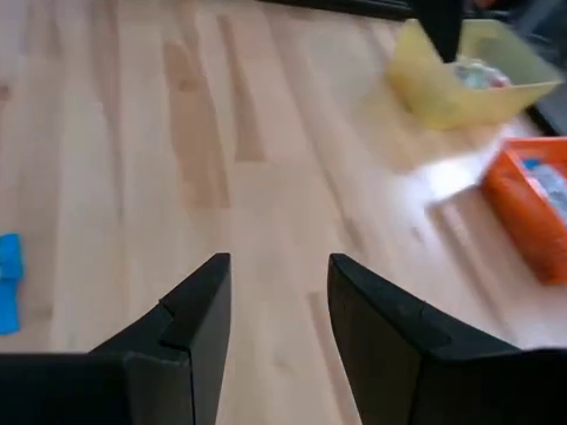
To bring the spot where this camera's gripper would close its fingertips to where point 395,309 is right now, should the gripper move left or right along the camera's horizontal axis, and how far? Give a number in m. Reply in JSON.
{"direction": "right", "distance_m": 0.019}

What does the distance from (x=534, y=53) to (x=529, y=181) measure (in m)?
0.26

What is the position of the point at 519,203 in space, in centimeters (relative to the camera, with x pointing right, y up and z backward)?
(22.7, 0.9, -39.0)

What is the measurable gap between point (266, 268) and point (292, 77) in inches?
9.68

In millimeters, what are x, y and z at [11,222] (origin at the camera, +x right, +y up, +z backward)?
(-189, -7, -252)

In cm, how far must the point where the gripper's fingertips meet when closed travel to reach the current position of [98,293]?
18.9

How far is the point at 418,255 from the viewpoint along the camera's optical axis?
35.7 cm

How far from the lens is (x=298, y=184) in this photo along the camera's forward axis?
0.36m

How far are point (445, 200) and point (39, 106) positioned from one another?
0.40 m

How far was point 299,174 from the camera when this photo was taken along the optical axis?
36.4 centimetres

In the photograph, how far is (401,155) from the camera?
1.401 feet

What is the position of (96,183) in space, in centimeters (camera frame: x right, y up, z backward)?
(-14.6, 2.3, -29.0)

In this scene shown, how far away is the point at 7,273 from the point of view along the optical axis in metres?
0.23

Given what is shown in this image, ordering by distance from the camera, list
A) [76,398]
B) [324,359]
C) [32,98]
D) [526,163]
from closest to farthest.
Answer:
[76,398] → [324,359] → [32,98] → [526,163]

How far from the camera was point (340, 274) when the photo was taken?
9.5cm

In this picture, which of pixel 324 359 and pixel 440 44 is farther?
pixel 440 44

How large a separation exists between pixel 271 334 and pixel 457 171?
11.60 inches

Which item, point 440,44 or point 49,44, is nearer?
point 440,44

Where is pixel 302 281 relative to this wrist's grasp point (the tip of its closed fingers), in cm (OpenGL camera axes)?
(1.3, -3.6, -19.4)

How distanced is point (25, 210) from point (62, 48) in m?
0.19

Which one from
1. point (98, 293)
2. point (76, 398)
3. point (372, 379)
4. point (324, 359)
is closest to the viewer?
point (76, 398)

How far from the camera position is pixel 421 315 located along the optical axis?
7.3 cm

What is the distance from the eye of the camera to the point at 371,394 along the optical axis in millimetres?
81

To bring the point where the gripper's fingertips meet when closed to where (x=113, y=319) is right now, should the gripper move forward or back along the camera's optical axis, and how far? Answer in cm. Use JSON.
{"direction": "forward", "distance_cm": 13.2}

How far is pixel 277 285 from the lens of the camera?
0.965ft

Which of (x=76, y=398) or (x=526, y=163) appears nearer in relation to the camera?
(x=76, y=398)
